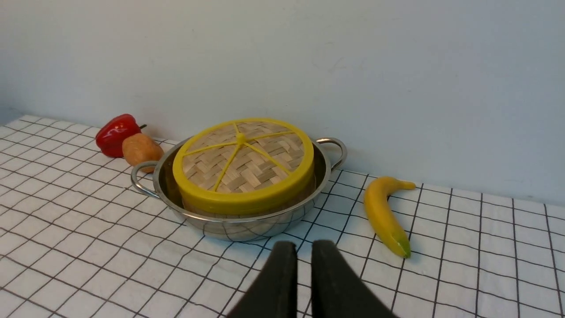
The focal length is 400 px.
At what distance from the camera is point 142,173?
775 millimetres

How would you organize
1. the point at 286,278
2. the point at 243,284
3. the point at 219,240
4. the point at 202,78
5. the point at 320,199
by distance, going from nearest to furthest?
the point at 286,278 → the point at 243,284 → the point at 219,240 → the point at 320,199 → the point at 202,78

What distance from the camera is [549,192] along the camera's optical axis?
2.134ft

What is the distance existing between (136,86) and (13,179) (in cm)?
29.3

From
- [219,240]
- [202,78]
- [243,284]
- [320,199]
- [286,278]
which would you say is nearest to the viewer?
[286,278]

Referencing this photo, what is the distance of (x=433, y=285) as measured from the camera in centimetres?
52.2

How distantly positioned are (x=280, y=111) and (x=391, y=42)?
0.236 metres

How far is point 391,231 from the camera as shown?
57.6 cm

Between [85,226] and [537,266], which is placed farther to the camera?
[85,226]

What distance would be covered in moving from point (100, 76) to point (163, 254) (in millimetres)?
465

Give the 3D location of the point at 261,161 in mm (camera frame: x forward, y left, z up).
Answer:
(596, 45, 6)

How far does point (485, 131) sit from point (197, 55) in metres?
0.516

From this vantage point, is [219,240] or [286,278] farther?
[219,240]

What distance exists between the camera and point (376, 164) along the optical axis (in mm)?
735

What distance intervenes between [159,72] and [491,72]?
59.0cm

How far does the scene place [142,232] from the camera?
634mm

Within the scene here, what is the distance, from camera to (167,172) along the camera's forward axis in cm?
65.6

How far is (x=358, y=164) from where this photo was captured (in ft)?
2.463

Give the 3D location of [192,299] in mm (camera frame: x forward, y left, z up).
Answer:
(522, 128, -173)

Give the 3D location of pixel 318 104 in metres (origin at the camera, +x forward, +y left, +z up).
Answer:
(0.715, -0.048, 0.110)

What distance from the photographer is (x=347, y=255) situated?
22.68 inches

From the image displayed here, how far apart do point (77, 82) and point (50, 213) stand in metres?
0.339

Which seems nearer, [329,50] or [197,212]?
[197,212]
